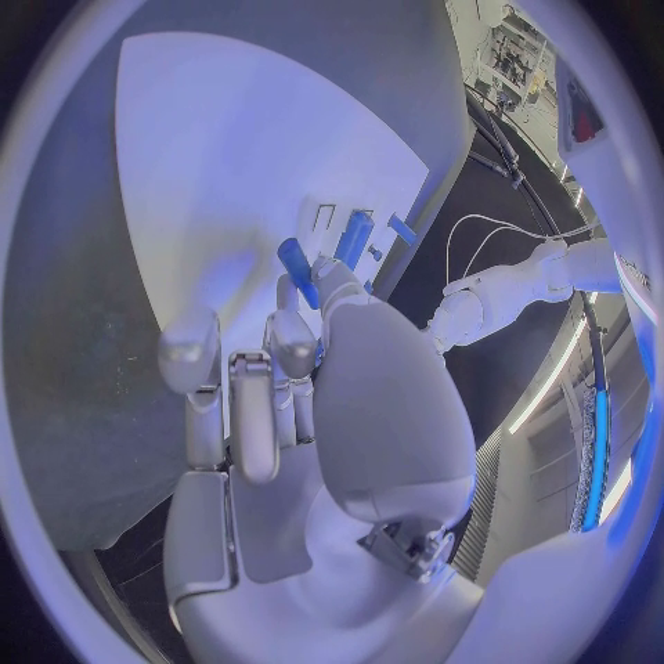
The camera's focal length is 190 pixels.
Looking at this photo, is point (x=287, y=220) or point (x=327, y=252) farther from where the picture was taken? Tell me briefly.
=> Farther: point (x=327, y=252)
Looking at this photo, is point (x=378, y=223) or point (x=248, y=267) farther from where the picture was taken? Tell me briefly.
=> Farther: point (x=378, y=223)
Looking at this photo, is point (x=459, y=154) or point (x=393, y=198) farther from where the picture was taken? Tell me briefly.
=> Farther: point (x=459, y=154)
Straight-line distance, point (x=459, y=154) to point (x=378, y=223)? Measure in centimetres. Tell me briefly.
=> Around 42.5 cm, point to point.
Can you tell how far point (x=303, y=173) is from the camera? Measure in centimetres. Answer in a sentence.
=> I'd say 10.6 cm.
how far point (x=393, y=198) from point (x=327, y=252)
Measure in centimetres. Tell me briefly.
=> roughly 13.8 cm
